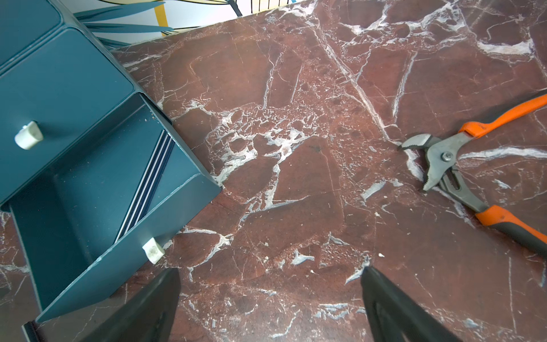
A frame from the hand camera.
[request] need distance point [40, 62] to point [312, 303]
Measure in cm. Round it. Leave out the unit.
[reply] 32
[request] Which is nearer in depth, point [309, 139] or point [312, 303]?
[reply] point [312, 303]
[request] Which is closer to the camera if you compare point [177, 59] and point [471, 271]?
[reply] point [471, 271]
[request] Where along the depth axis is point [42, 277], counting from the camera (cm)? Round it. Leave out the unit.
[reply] 19
